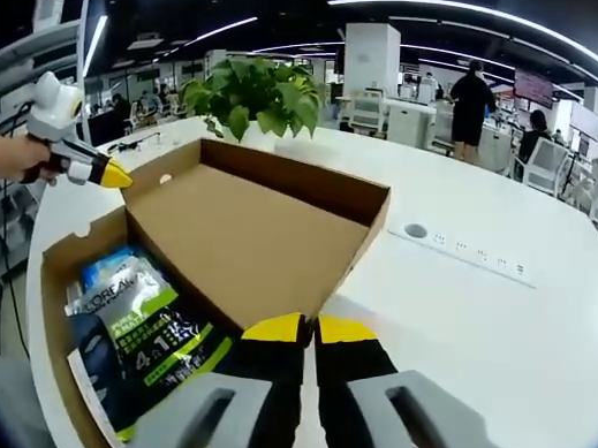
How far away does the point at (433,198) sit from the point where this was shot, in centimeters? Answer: 48.8 centimeters
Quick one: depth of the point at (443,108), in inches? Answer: 88.1 inches
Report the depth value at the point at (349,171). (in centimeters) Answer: 61.0 centimeters
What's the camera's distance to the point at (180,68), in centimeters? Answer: 503.5 centimeters
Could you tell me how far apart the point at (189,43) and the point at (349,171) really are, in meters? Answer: 6.659 meters
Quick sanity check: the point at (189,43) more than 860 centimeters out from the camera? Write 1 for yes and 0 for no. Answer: 0
